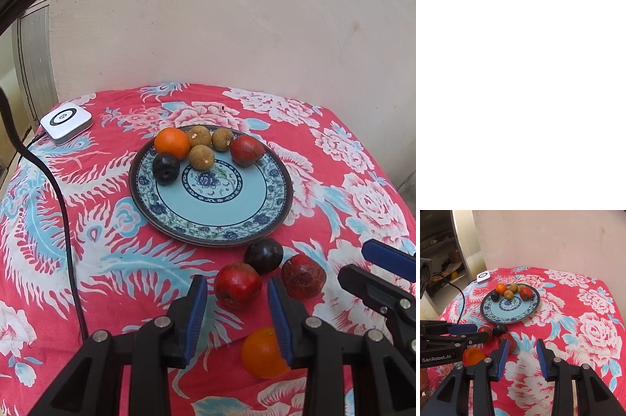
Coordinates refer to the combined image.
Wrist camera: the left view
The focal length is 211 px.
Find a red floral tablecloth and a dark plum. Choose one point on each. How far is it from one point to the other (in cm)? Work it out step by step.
Red floral tablecloth: pixel (76, 233), depth ≈ 13.5 cm
Dark plum: pixel (264, 255), depth ≈ 14.0 cm
Gap in the image plane ≈ 14.9 cm
Depth gap = 14.0 − 13.5 = 0.5 cm
Distance = √(gap in the image plane² + depth gap²) = √(14.9² + 0.5²) = 14.9 cm
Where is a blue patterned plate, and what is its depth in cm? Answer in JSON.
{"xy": [265, 213], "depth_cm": 18.0}
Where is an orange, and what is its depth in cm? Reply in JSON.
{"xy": [261, 354], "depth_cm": 10.1}
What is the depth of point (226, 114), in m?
0.26
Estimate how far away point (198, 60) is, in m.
0.26
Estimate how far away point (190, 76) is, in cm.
27.9
